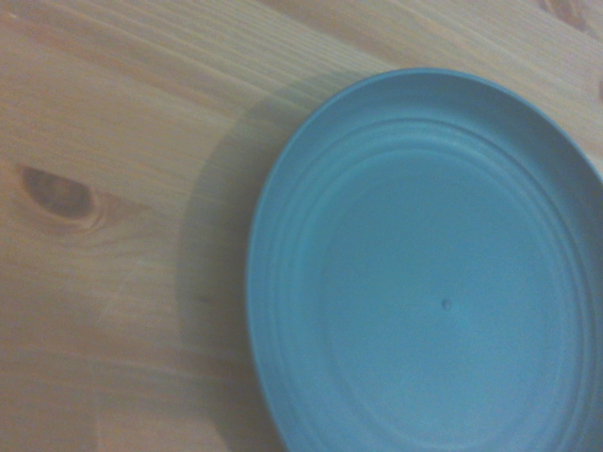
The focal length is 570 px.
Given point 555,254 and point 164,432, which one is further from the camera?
point 555,254

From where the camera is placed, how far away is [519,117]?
253 mm

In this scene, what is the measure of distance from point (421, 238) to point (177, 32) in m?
0.128

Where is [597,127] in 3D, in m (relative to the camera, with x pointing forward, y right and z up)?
(0.305, 0.157, 0.052)

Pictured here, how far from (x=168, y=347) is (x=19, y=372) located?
0.045 metres

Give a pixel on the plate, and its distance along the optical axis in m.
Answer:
(433,273), 0.235 m

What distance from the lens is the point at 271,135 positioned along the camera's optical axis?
0.761ft

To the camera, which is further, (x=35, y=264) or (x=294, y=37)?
(x=294, y=37)

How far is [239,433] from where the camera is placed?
0.199 meters

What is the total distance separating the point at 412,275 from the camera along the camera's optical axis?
230 millimetres

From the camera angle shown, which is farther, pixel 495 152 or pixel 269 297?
pixel 495 152

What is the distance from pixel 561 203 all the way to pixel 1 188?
8.92 inches

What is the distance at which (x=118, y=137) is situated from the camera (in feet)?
0.672

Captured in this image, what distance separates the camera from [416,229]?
0.776ft

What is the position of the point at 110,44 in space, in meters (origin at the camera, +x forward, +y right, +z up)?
(0.212, -0.070, 0.067)

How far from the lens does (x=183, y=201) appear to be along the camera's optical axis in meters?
0.210

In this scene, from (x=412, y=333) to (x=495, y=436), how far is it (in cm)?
5.1

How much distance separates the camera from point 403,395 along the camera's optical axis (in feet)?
0.702
